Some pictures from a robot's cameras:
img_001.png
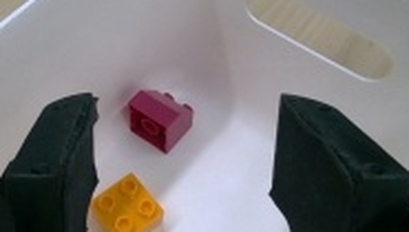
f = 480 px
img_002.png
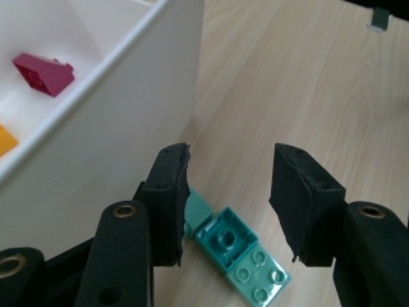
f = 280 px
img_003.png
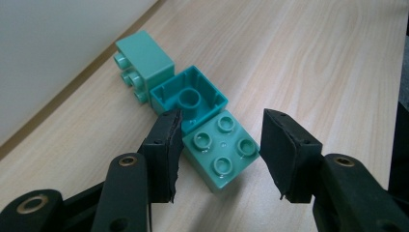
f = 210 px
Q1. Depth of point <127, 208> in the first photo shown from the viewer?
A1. 27.3 cm

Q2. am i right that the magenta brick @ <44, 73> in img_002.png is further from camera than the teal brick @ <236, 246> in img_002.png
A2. yes

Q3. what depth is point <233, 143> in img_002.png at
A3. 25.4 cm

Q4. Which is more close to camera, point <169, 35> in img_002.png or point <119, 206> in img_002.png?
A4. point <119, 206> in img_002.png

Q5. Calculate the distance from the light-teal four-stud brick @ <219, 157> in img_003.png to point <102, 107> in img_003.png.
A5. 8.1 cm

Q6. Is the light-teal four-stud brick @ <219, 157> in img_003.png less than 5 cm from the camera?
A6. no

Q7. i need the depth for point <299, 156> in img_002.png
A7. 9.1 cm

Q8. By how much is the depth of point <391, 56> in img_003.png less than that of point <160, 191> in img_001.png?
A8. 11.8 cm

